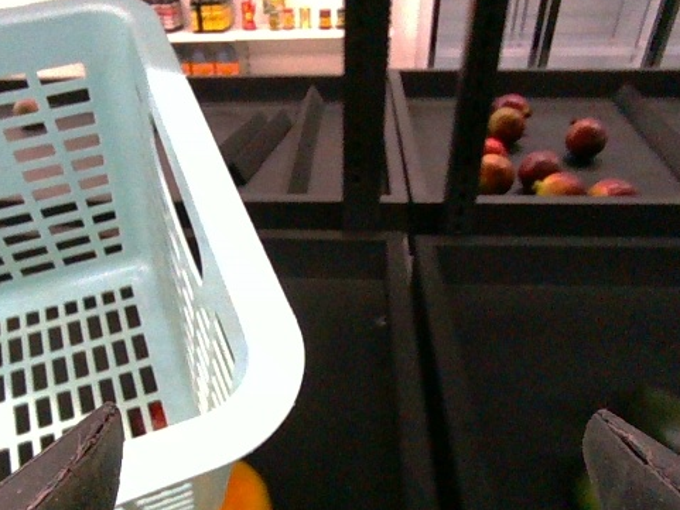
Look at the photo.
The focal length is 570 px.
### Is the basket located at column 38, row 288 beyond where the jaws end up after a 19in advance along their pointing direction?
no

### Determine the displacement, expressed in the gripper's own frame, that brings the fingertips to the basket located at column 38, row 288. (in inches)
left: 8.3in, then down: 5.2in, then forward: 11.5in

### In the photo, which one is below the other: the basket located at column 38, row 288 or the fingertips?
the fingertips

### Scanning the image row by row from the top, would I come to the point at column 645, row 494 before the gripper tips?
no

